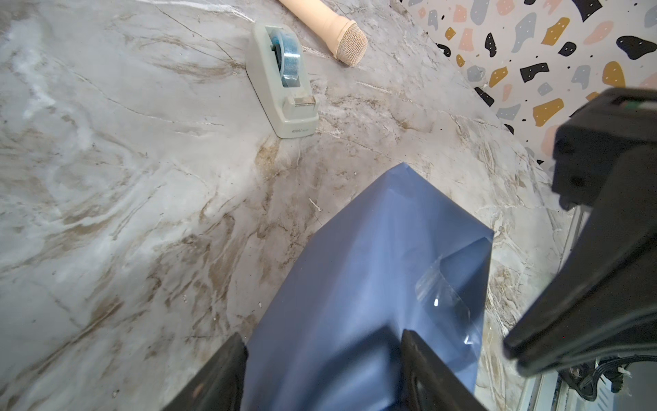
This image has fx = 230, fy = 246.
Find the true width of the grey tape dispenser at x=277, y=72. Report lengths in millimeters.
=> The grey tape dispenser at x=277, y=72 is approximately 65 millimeters in width.
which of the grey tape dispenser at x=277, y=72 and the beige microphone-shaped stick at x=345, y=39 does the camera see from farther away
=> Between the grey tape dispenser at x=277, y=72 and the beige microphone-shaped stick at x=345, y=39, the greater distance from the camera belongs to the beige microphone-shaped stick.
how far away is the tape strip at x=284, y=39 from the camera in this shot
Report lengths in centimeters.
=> The depth of the tape strip at x=284, y=39 is 23.8 centimeters.
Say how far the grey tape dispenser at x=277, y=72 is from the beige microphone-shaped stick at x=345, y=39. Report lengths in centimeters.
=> The Euclidean distance from the grey tape dispenser at x=277, y=72 to the beige microphone-shaped stick at x=345, y=39 measures 14.1 centimeters.
